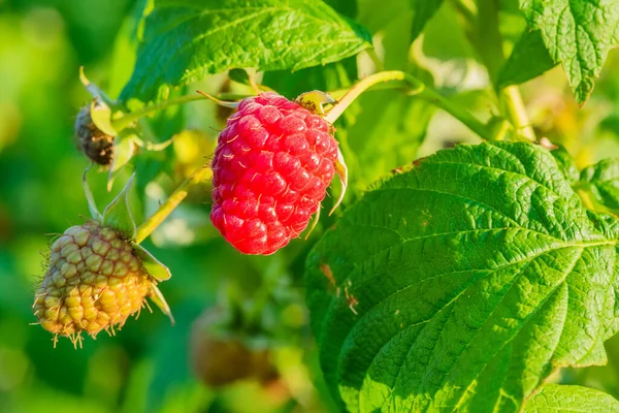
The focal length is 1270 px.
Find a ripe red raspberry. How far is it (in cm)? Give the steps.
Pixel: (270, 172)
Endpoints: (246, 253), (291, 102)
Apparent size = sqrt((291 - 246)^2 + (253 - 102)^2) = 158 px
Real size ≈ 2.2 cm
Distance from the camera = focal length * real size / apparent size = 1270 * 2.2 / 158 = 17.7 cm
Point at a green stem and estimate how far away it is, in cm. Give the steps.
Pixel: (414, 91)
Endpoints: (350, 89), (488, 128)
Apparent size = sqrt((488 - 350)^2 + (128 - 89)^2) = 143 px
Real size ≈ 2.2 cm
Distance from the camera = focal length * real size / apparent size = 1270 * 2.2 / 143 = 19.5 cm
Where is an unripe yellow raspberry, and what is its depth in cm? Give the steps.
Pixel: (91, 283)
Endpoints: (50, 331), (127, 241)
Apparent size = sqrt((127 - 50)^2 + (331 - 241)^2) = 118 px
Real size ≈ 1.8 cm
Distance from the camera = focal length * real size / apparent size = 1270 * 1.8 / 118 = 19.4 cm
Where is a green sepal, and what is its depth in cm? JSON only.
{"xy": [341, 179], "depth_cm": 18.2}
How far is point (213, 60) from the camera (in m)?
0.19
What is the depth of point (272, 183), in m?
0.17
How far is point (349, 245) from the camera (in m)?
0.19
